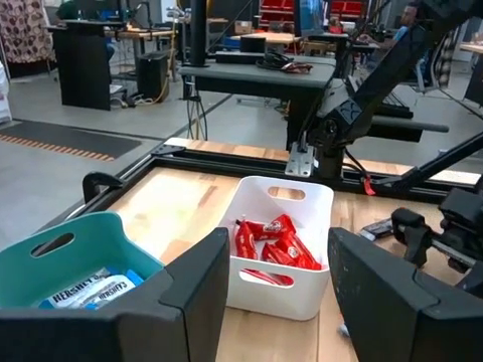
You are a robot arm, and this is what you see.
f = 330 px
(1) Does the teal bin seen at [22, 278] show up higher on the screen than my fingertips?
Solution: No
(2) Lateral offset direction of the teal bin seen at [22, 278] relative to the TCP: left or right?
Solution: Left
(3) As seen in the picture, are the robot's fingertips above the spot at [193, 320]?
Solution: Yes
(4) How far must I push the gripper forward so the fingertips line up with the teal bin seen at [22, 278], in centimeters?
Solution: Approximately 19.2 centimeters
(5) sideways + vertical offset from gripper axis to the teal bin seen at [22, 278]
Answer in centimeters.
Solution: Left 25.4 centimeters / down 15.6 centimeters
